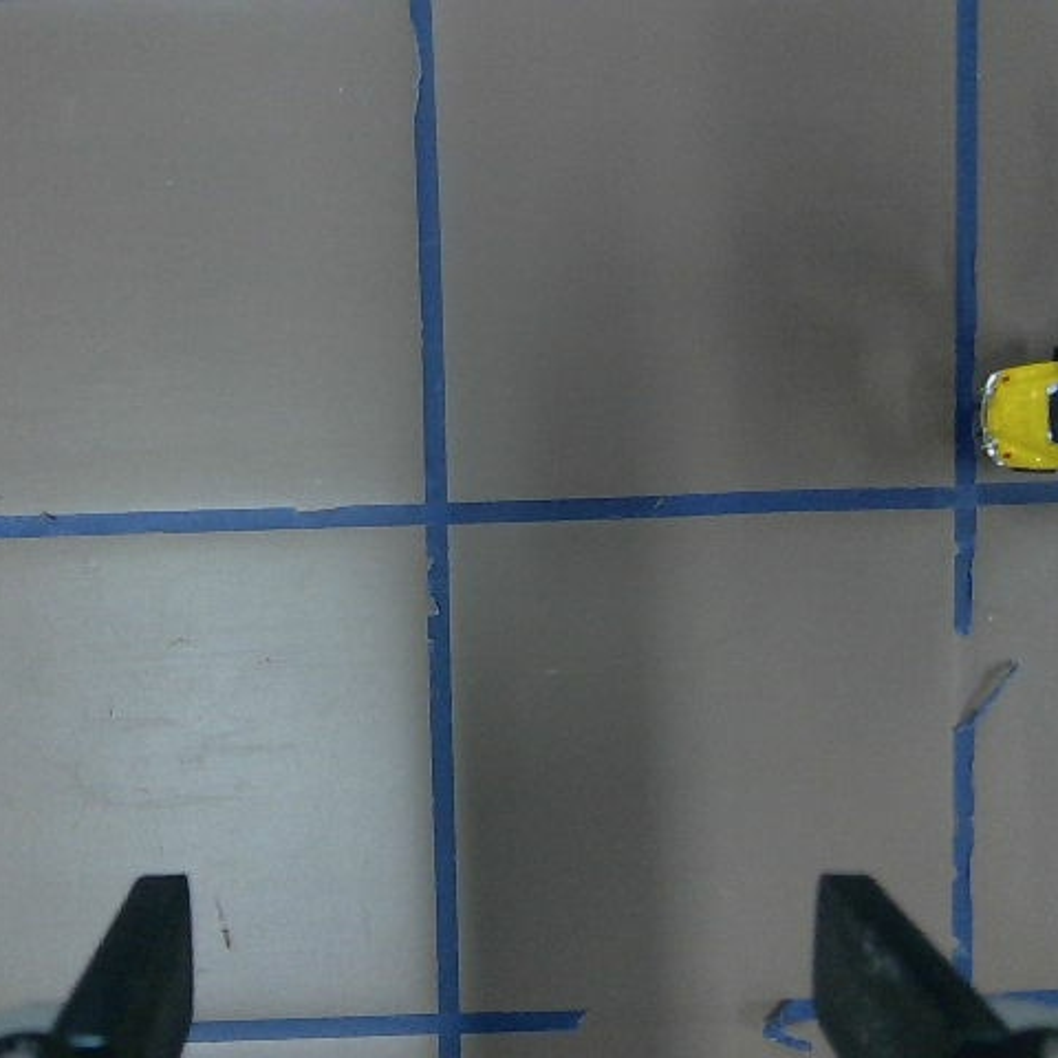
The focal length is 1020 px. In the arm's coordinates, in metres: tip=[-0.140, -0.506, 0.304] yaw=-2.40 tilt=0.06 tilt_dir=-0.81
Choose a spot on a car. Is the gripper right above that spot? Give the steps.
Car: pixel (1039, 417)
Spot straight below the gripper: (445, 625)
Offset right in the picture: about 0.245 m
Offset up in the picture: about 0.089 m
Picture right, in the arm's axes = (cos(yaw), sin(yaw)) = (cos(-2.40), sin(-2.40)) = (-0.737, -0.675)
Picture up, in the arm's axes = (-sin(yaw), cos(yaw)) = (0.675, -0.737)
Move = offset right * picture right + offset up * picture up = 0.245 * (-0.737, -0.675) + 0.089 * (0.675, -0.737) = (-0.120, -0.231) m
Target = tip + move = (-0.140, -0.506) + (-0.120, -0.231) = (-0.260, -0.737) m
Length of the move = sqrt((-0.120)^2 + (-0.231)^2) = 0.260 m
Lined up (within 0.02 m)? 0.260 >= 0.02, so no
